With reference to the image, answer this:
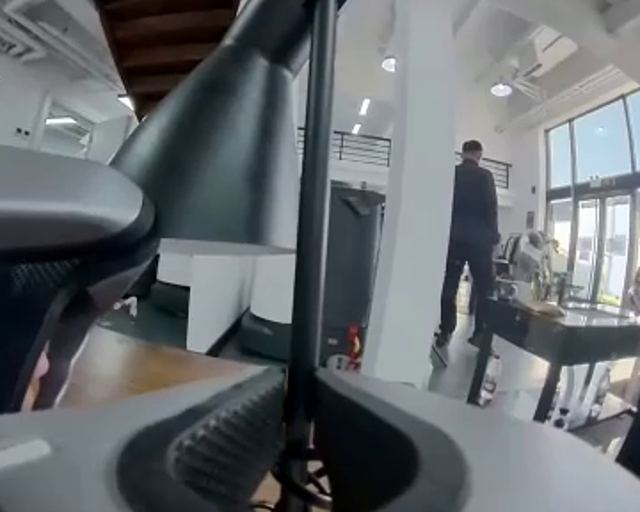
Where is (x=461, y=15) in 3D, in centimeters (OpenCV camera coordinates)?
(275.7, -443.7, 364.5)

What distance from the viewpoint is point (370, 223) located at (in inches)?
55.91

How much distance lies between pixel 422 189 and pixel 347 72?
20.181ft

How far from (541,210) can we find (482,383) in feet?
23.789

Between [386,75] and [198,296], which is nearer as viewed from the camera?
[198,296]

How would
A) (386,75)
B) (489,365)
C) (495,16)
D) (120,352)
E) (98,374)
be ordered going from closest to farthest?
(98,374) < (120,352) < (489,365) < (495,16) < (386,75)

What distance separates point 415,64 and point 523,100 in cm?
770.6

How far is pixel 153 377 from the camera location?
47.9cm

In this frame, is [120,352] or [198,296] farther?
[198,296]

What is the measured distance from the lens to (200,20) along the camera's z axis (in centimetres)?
149.3

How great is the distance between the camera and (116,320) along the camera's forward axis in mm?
1572

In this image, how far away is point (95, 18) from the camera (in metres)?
1.304

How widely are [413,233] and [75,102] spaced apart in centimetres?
473.0

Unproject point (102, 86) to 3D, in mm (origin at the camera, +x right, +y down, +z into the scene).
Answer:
(-2777, -2158, 2423)

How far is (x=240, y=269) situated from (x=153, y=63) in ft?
6.377

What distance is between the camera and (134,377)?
46.0 cm

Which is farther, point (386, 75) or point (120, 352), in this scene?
point (386, 75)

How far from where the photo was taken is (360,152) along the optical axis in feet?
21.210

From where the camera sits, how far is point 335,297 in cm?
143.4

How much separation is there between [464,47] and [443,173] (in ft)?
19.710

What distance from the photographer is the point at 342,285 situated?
143.9cm

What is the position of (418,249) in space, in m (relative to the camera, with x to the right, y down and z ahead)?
(0.362, -0.020, 0.961)

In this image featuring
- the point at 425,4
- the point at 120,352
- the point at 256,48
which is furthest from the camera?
the point at 425,4
